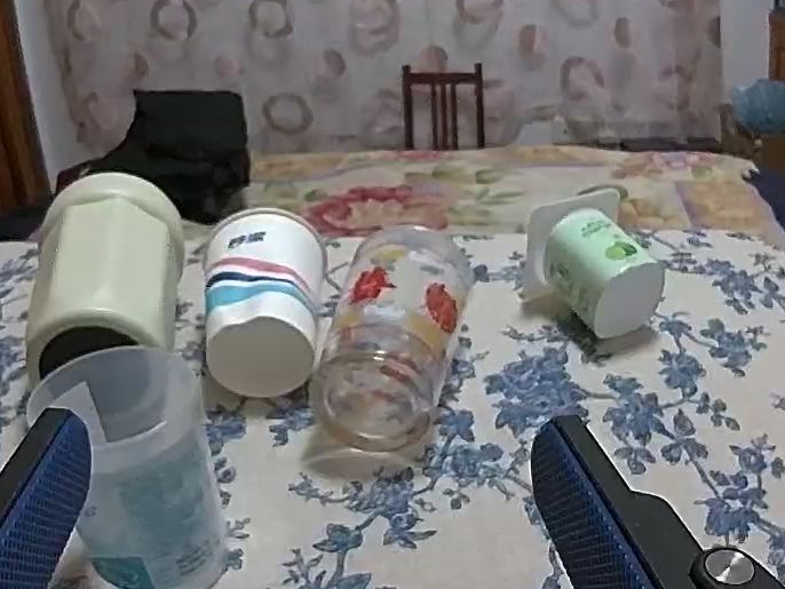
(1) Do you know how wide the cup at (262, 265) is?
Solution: 5.3 cm
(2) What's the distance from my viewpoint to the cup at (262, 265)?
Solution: 34.2 cm
